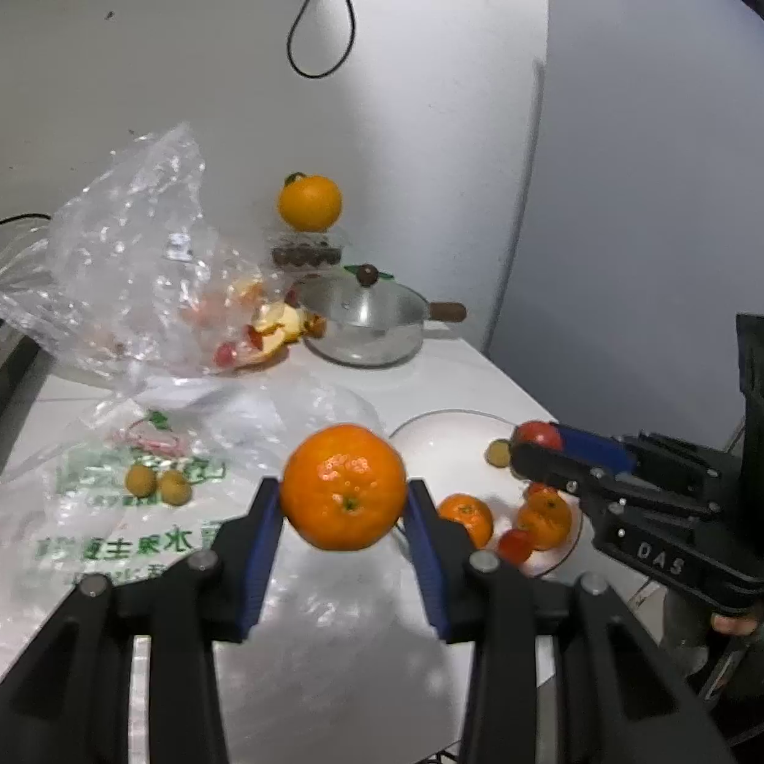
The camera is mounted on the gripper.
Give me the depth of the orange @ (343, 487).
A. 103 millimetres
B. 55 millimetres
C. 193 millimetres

A.

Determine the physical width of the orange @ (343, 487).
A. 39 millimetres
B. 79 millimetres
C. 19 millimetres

A.

